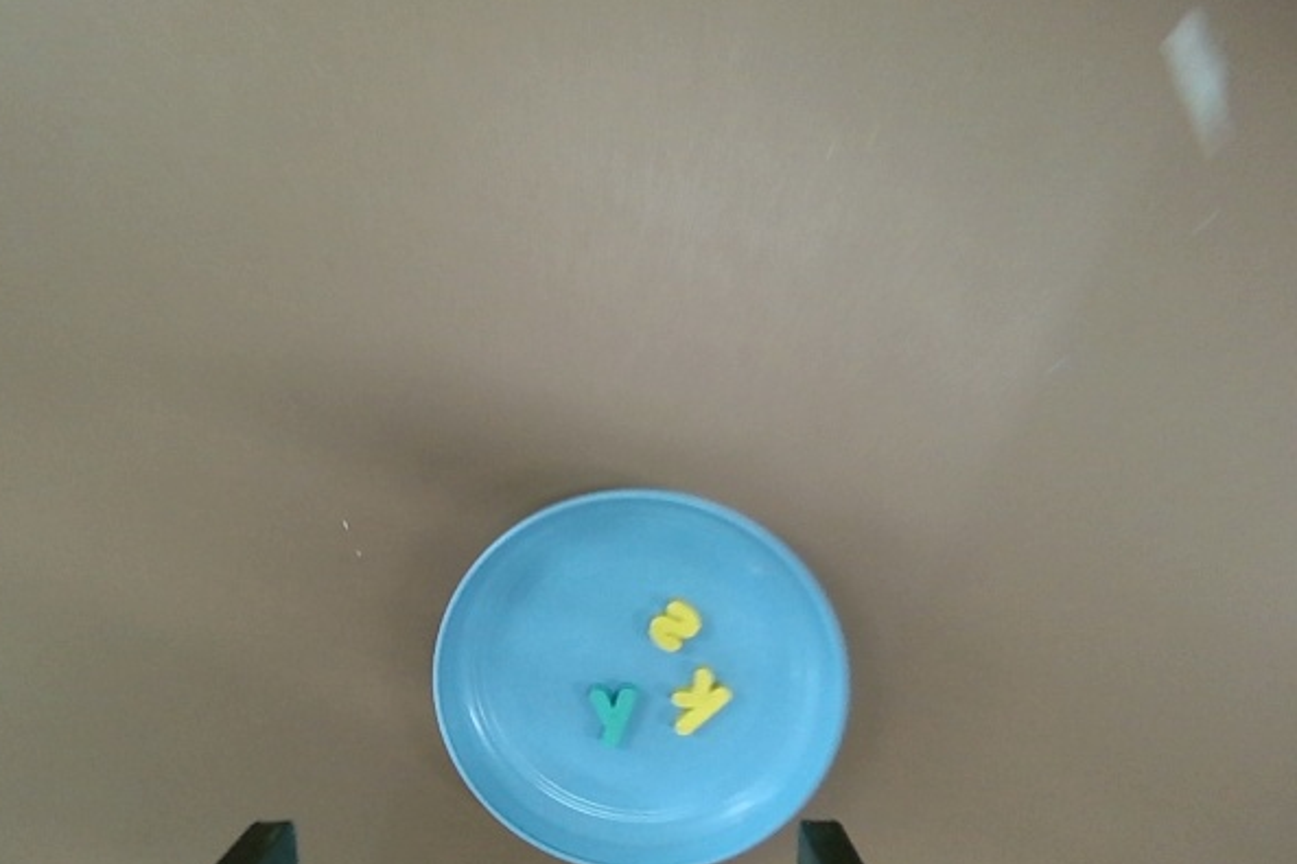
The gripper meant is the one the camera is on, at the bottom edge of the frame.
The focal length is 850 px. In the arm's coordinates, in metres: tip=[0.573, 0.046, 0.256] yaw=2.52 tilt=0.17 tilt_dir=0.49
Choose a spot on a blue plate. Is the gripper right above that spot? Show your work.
Blue plate: at (545, 628)
Where the gripper would land: (621, 523)
Offset right in the image ~ -0.038 m
Offset up in the image ~ -0.055 m
Image right, in the arm's axes = (cos(yaw), sin(yaw)) = (cos(2.52), sin(2.52)) = (-0.813, 0.582)
Image up, in the arm's axes = (-sin(yaw), cos(yaw)) = (-0.582, -0.813)
Move = offset right * image right + offset up * image up = -0.038 * (-0.813, 0.582) + (-0.055) * (-0.582, -0.813) = (0.063, 0.023) m
Target = tip + move = (0.573, 0.046) + (0.063, 0.023) = (0.636, 0.069) m
Length of the move = sqrt(0.063**2 + 0.023**2) = 0.067 m
Lined up (within 0.02 m)? 0.067 >= 0.02, so no
